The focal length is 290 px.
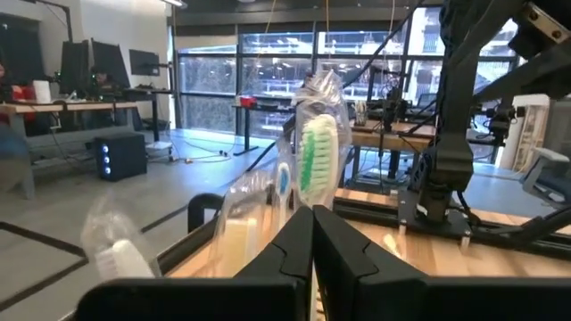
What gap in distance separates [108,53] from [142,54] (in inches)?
15.46

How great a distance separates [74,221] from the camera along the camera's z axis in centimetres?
229.0

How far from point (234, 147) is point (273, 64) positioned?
1532 mm

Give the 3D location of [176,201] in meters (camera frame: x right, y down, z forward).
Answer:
(-1.073, 0.364, 2.783)

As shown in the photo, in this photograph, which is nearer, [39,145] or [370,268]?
[370,268]

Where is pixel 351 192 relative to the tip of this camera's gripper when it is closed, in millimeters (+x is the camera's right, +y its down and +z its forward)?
(161, 57, 656)

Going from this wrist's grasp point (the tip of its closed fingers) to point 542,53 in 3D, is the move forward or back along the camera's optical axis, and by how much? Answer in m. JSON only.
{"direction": "forward", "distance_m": 0.075}

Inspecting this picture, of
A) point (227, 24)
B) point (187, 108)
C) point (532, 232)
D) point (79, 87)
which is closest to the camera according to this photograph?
point (532, 232)

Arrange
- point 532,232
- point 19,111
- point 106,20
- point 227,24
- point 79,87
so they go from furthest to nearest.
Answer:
point 227,24
point 106,20
point 79,87
point 19,111
point 532,232

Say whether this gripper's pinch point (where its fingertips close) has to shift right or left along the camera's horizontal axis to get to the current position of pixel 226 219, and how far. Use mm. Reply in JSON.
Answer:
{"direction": "left", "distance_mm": 40}

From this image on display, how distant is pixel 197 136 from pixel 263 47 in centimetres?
196.5

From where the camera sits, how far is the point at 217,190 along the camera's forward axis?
121.73 inches

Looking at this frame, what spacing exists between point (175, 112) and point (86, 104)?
2.504m

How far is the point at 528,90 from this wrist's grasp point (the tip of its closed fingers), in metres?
0.204

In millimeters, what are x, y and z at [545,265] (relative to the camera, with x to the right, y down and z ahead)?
(414, 164, 459)

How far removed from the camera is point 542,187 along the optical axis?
81.44 inches

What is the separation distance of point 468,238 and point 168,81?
4.574 metres

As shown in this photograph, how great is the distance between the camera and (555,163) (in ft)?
6.157

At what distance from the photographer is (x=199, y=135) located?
531.6 cm

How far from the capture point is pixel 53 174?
330.7cm

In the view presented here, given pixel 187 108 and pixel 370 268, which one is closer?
pixel 370 268

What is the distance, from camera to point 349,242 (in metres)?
0.074

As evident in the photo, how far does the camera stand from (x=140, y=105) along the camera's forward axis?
14.331 feet

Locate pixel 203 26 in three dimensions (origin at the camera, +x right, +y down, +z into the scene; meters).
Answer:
(-1.477, -2.427, 5.083)

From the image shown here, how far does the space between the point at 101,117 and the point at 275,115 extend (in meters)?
2.447

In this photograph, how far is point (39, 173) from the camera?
3287 millimetres

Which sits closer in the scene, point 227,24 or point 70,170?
point 70,170
